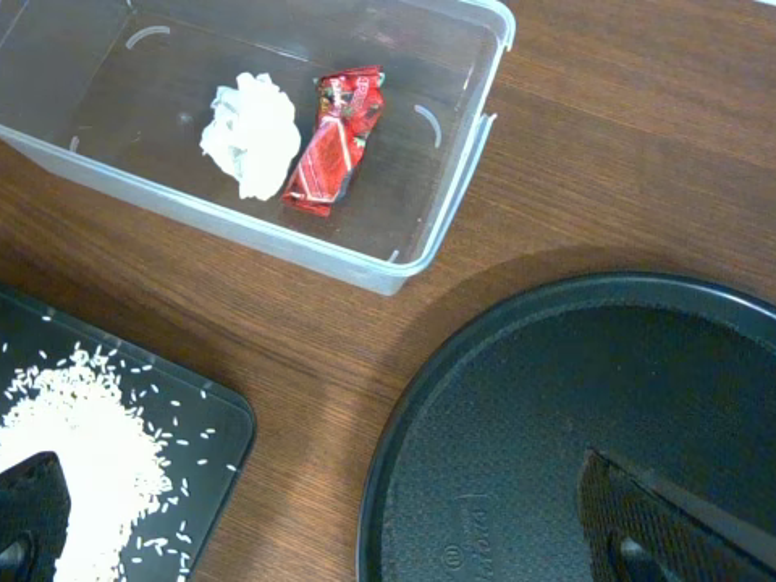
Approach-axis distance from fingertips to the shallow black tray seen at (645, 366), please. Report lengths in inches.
8.8 inches in the pointing direction.
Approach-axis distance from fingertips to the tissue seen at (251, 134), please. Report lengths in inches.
12.1 inches in the pointing direction.
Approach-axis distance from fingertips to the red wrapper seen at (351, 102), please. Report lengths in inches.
13.1 inches in the pointing direction.
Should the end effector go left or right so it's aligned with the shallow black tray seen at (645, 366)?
Right.
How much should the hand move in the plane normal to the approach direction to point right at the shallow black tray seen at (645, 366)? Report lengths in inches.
It's 8.5 inches right and 5.0 inches down.
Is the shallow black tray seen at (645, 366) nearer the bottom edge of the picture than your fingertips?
No.
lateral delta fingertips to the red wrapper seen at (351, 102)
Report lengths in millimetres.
That's 19 millimetres right.
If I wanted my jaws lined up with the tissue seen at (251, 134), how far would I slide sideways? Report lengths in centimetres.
Should be 5.2 centimetres left.
